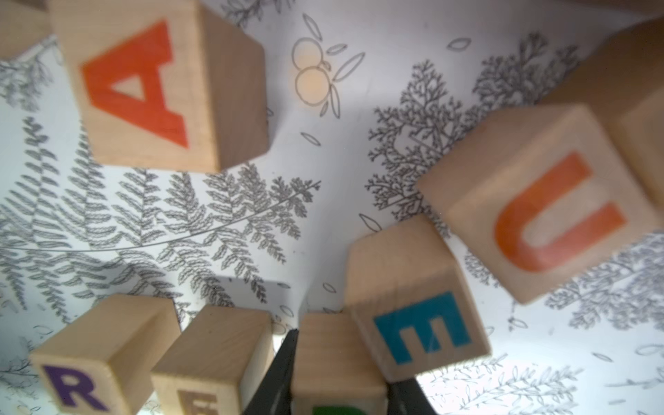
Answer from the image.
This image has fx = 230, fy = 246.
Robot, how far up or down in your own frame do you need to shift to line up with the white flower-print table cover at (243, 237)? 1.5 in up relative to the gripper axis.
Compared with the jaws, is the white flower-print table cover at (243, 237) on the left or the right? Left, as far as I can tell.
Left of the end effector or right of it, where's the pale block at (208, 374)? Left, as far as I can tell.
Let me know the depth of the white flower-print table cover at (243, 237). Looks like 3.5 in.
